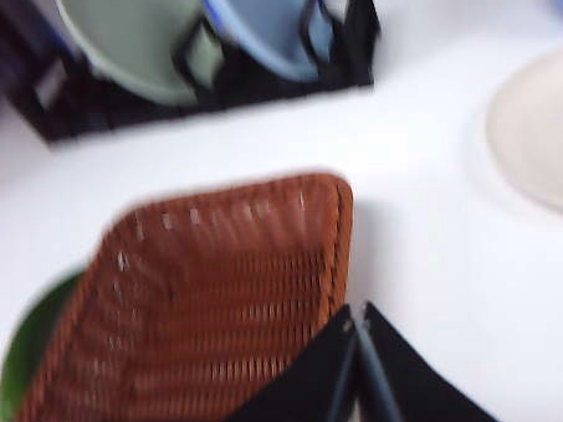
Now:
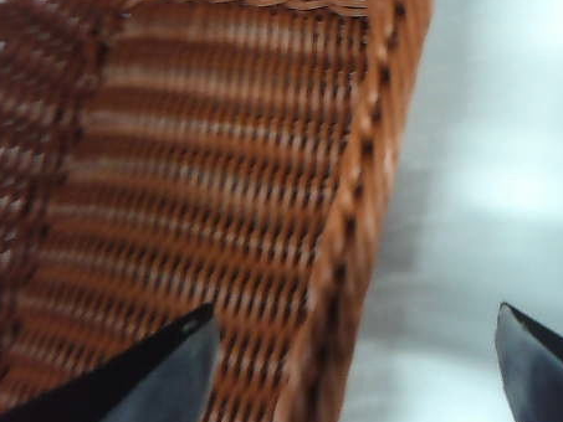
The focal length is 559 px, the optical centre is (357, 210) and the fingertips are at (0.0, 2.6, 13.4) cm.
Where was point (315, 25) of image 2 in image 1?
[296, 256]
